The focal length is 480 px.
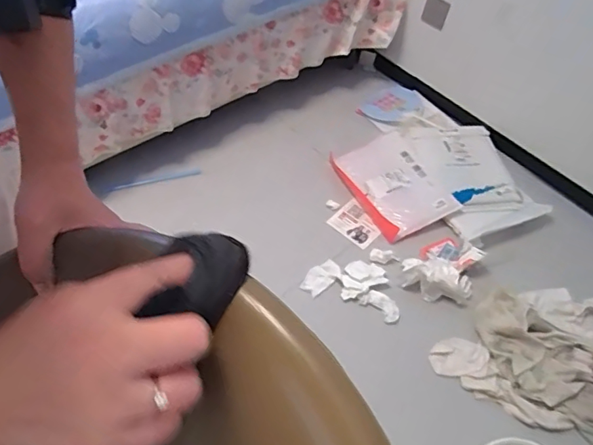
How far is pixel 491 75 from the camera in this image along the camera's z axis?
149.1 cm

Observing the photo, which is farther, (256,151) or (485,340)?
(256,151)

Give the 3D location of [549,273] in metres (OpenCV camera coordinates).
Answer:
(0.695, 0.140, 1.379)

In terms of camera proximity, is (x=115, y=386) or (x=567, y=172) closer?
(x=115, y=386)

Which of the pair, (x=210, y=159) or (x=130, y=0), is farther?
(x=210, y=159)

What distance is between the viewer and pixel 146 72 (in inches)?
48.28

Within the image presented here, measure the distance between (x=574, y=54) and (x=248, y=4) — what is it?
830mm

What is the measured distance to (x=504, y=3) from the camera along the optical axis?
4.235 feet

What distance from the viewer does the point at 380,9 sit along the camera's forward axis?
1.590m

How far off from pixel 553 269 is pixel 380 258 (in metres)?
0.481

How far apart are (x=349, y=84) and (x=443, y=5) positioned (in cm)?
39.9

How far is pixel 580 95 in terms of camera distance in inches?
51.65

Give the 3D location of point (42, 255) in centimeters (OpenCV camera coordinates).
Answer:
(-17.4, 2.3, 32.1)

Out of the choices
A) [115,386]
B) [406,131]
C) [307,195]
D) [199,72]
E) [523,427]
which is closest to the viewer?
[115,386]

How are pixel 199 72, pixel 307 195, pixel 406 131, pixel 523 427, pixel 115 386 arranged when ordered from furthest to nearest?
pixel 406 131 → pixel 307 195 → pixel 199 72 → pixel 523 427 → pixel 115 386

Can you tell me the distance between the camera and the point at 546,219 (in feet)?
4.893

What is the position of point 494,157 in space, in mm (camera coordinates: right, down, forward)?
(637, -211, 1602)

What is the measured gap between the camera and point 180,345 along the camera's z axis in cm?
22.3

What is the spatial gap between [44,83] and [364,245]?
1.124m

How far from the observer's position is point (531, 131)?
1521 millimetres

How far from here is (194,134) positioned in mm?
1596

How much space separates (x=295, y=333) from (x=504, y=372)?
1085 mm

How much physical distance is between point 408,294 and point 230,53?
2.722 feet
